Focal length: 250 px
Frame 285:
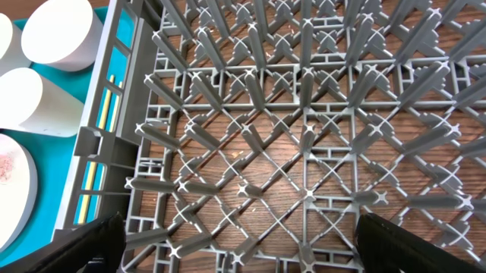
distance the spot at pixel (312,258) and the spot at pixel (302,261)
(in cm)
0.9 cm

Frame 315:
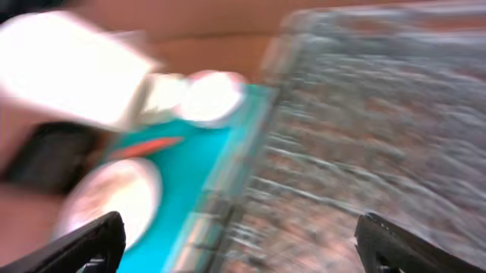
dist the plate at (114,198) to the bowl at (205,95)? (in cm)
26.3 cm

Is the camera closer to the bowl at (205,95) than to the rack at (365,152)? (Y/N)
N

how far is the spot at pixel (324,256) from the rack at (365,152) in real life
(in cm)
15.0 cm

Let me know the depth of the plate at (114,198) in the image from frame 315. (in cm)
46.9 cm

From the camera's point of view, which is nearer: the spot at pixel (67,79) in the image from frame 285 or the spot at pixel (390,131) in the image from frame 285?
The spot at pixel (390,131) in the image from frame 285

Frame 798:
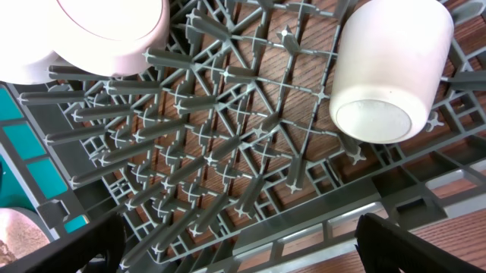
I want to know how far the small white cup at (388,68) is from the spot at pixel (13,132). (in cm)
41.2 cm

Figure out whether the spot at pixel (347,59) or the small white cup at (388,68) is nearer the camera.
The small white cup at (388,68)

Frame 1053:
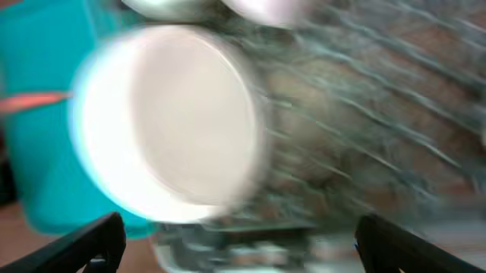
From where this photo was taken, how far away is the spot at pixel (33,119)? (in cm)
45.7 cm

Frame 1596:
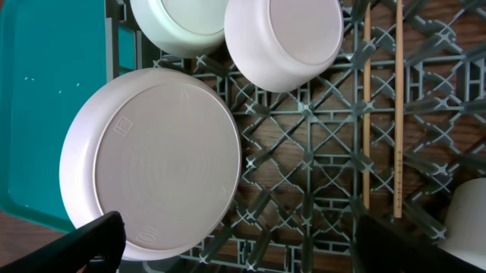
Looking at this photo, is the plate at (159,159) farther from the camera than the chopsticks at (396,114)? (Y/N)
N

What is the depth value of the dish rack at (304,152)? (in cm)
30.4 cm

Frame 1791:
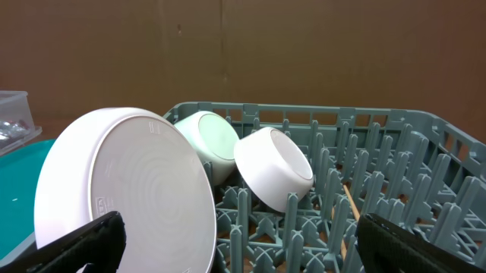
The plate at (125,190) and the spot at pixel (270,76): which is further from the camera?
The spot at pixel (270,76)

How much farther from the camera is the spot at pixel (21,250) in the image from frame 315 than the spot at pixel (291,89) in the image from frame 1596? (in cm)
24.7 cm

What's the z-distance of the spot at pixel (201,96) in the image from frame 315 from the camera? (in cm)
48.5 cm

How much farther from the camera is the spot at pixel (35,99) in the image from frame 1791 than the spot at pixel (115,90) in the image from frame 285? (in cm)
43.5 cm

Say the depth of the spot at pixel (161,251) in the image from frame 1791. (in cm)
18.1 cm

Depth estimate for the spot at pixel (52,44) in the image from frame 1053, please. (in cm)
42.1 cm

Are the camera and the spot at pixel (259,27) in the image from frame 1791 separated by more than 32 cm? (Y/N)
Y

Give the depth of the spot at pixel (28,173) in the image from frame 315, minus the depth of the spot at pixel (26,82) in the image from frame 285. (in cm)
32.2 cm

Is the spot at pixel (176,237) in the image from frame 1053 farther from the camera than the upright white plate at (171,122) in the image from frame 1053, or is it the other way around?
The spot at pixel (176,237) in the image from frame 1053

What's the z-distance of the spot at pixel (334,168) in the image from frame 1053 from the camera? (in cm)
30.3 cm

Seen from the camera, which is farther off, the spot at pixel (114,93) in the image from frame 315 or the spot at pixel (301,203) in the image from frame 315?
The spot at pixel (301,203) in the image from frame 315

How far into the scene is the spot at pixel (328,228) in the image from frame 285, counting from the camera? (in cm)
25.8 cm

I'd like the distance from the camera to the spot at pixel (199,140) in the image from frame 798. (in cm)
28.5 cm

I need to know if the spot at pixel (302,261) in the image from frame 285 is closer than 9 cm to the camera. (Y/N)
N

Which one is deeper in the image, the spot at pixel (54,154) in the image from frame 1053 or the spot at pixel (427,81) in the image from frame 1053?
The spot at pixel (54,154) in the image from frame 1053

